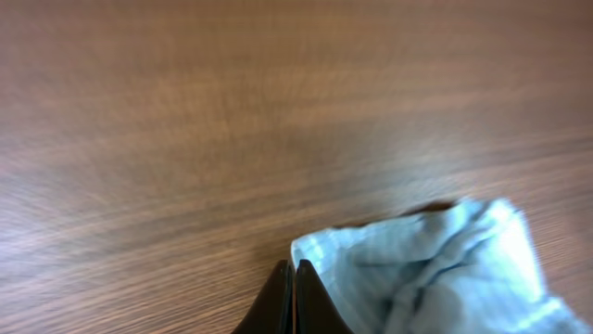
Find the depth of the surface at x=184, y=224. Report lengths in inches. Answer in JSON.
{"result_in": 6.8}
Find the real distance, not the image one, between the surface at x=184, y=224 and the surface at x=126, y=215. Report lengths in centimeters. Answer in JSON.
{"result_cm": 3.1}
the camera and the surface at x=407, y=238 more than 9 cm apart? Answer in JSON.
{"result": true}
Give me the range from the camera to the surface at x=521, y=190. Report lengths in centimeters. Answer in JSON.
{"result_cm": 24.8}
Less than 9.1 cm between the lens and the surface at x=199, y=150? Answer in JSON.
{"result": false}
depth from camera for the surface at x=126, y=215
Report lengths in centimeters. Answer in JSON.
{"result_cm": 16.4}
